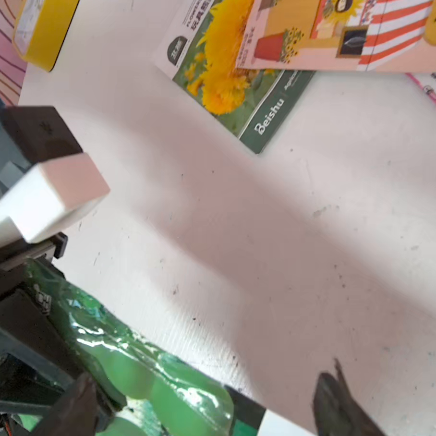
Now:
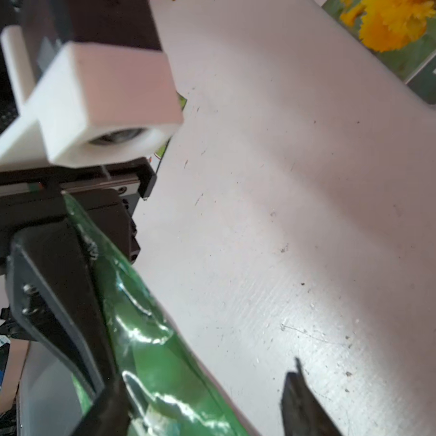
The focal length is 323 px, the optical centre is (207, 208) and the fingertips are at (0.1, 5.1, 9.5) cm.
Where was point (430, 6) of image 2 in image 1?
[245, 80]
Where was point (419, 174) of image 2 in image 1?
[259, 208]
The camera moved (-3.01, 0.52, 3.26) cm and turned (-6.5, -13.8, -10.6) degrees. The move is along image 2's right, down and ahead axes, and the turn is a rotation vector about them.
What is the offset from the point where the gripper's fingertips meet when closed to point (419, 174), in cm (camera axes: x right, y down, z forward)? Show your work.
In image 1: (259, 208)
Lens distortion: small
Corrected for the turn = (259, 208) rotated by (6.5, 13.8, 10.6) degrees = (346, 188)
Disparity in x = 346 - 419 = -73 px
Pixels from centre = 346 - 207 = 139 px
Depth = (focal length * move right - pixels from centre * move ahead) / disparity = (323 * (-3.01) - 139 * 3.26) / (-73) = (-972.23 - 453.14) / (-73) = -1425.37 / (-73) = 19.5 cm
Right of the camera: about 12.9 cm
Down from the camera: about -1.9 cm
From the fingertips = (right, down, depth) - fingertips = (12.9, -1.9, 19.5) - (0.1, 5.1, 9.5) = (12.8, -7.0, 10.0) cm
Would the fingertips close on that exact spot? no
